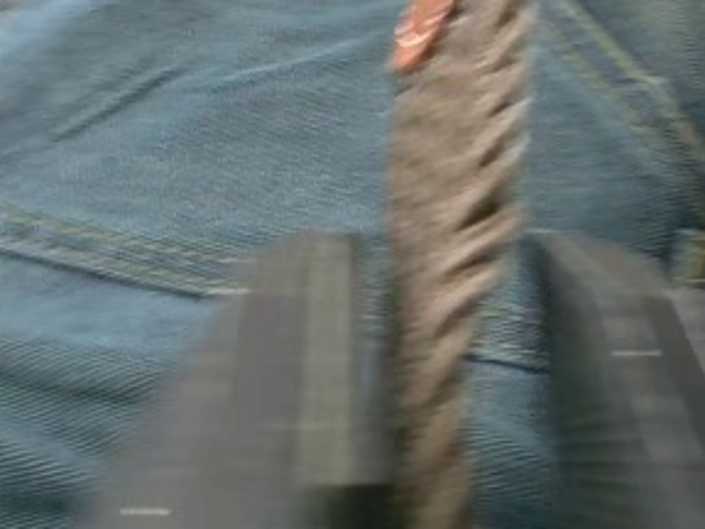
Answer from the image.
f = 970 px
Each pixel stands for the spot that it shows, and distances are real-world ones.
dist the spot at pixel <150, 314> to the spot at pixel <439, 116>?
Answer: ~11.4 cm
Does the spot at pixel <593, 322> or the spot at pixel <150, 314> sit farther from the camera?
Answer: the spot at pixel <150, 314>
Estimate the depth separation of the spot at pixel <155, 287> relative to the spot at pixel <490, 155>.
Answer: ~11.4 cm
